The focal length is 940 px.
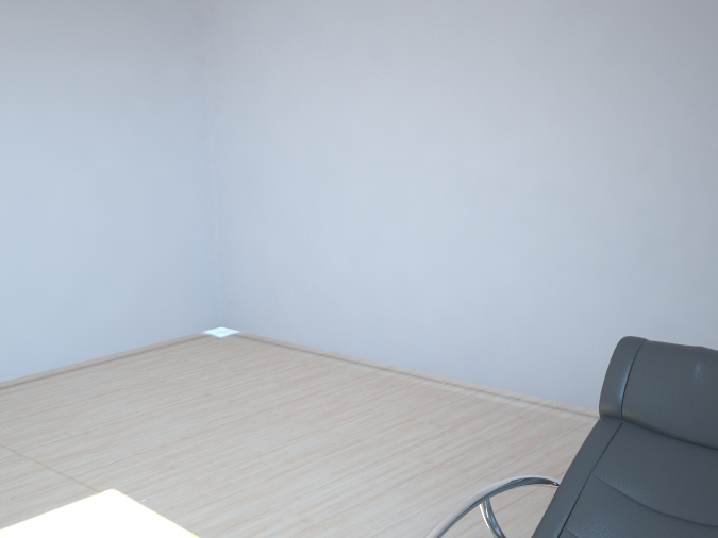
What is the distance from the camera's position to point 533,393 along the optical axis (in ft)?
17.7

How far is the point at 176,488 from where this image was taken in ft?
14.1

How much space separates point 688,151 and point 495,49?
4.01ft

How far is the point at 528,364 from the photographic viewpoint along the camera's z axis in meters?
5.38

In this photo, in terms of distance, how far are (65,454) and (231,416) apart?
0.95 meters

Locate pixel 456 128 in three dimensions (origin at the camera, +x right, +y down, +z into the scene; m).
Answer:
(0.56, -0.81, 5.46)

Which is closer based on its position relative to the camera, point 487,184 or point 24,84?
point 487,184

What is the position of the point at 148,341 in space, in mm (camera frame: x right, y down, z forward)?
(-1507, 521, 6692)

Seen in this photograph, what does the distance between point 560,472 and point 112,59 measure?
3.94 meters

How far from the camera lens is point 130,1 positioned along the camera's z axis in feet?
20.7

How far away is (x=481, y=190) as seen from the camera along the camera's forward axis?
541 centimetres

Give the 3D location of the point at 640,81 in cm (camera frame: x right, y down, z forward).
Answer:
(138, -92, 469)

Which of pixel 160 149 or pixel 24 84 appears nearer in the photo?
pixel 24 84

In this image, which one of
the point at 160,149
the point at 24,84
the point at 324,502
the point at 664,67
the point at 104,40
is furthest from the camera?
the point at 160,149

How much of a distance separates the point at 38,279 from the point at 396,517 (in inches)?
124

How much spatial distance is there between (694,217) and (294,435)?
2276mm

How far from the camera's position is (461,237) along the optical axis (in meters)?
5.56

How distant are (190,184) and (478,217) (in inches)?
93.7

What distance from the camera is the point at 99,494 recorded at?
13.9ft

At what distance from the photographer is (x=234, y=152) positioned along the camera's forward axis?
6.78m

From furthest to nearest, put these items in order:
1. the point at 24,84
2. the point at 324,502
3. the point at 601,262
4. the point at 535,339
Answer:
the point at 24,84, the point at 535,339, the point at 601,262, the point at 324,502

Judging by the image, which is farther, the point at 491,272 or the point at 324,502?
the point at 491,272

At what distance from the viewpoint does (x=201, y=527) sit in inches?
153
